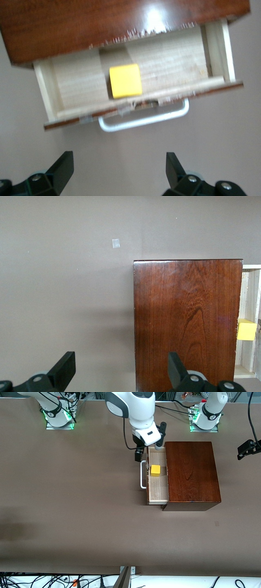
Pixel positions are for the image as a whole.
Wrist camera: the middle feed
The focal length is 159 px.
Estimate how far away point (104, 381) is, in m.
0.631
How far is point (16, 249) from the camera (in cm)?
55.3
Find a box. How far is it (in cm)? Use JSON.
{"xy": [188, 323], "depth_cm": 38.4}
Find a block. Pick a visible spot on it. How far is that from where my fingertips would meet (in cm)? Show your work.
Where the fingertips would meet: at (121, 355), depth: about 16.4 cm
Block: at (246, 330), depth: about 43.1 cm
Forward = object depth - fingertip depth = 43.1 - 16.4 = 26.7 cm
Right of the fingertips: about 32.7 cm
Down from the fingertips: about 3.2 cm
Straight-line distance = sqrt(forward^2 + right^2 + down^2) = sqrt(26.7^2 + 32.7^2 + 3.2^2) = 42.3 cm
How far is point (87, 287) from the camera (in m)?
0.576
